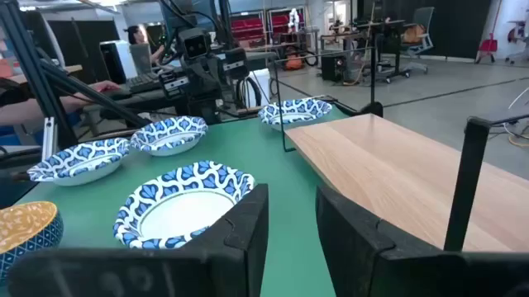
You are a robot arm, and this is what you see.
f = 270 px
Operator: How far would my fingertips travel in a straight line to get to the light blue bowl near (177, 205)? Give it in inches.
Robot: 13.4 in
